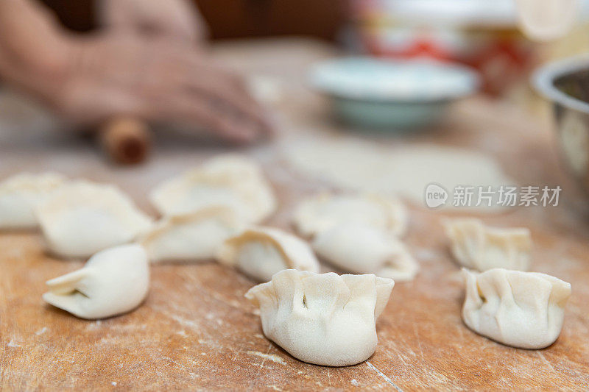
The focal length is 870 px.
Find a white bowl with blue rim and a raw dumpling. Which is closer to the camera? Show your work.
White bowl with blue rim: pixel (392, 90), depth ≈ 67.0 cm
Raw dumpling: pixel (322, 315), depth ≈ 41.5 cm
Depths: 41.5 < 67.0
Closer to the camera: raw dumpling
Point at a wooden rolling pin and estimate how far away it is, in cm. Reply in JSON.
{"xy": [126, 140], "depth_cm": 58.6}
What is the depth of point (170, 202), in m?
0.526
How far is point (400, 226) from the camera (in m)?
0.511
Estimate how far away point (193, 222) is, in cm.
48.2
